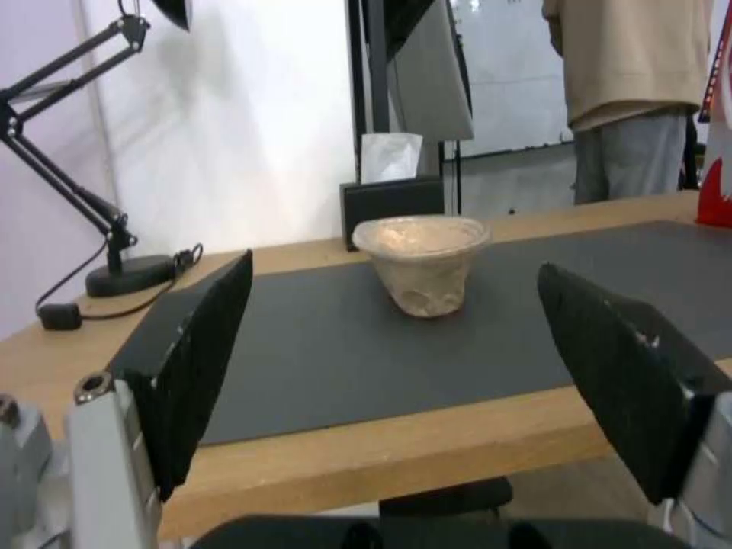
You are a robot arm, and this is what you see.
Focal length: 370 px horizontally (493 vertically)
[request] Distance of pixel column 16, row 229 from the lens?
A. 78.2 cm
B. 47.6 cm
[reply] A
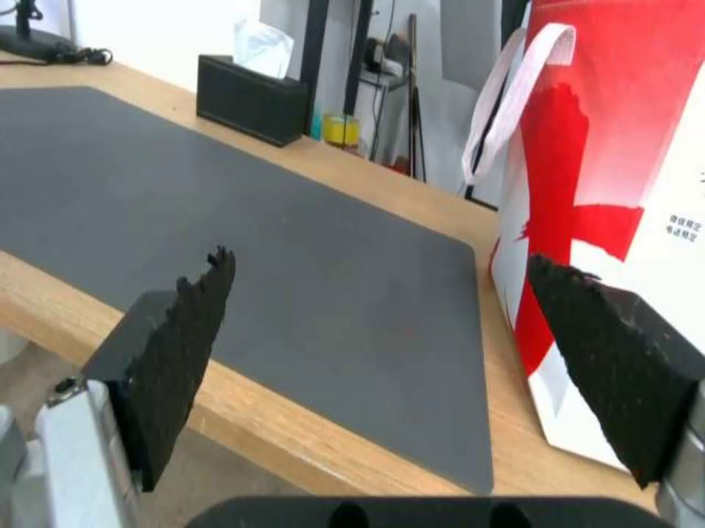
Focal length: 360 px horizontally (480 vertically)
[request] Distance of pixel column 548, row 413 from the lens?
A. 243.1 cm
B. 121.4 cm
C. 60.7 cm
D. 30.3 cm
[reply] D
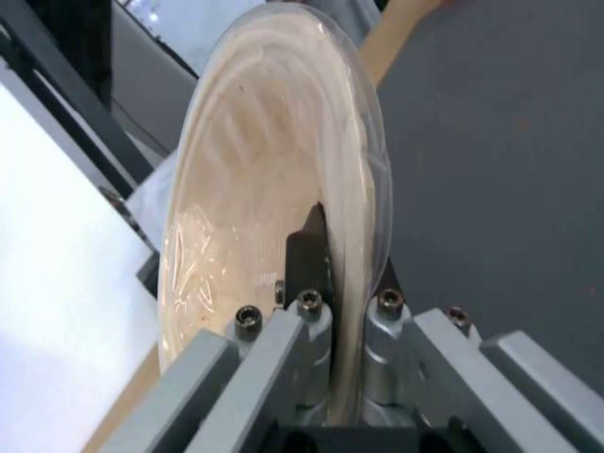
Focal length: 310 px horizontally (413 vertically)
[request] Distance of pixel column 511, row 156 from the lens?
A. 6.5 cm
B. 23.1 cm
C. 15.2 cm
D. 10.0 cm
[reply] B
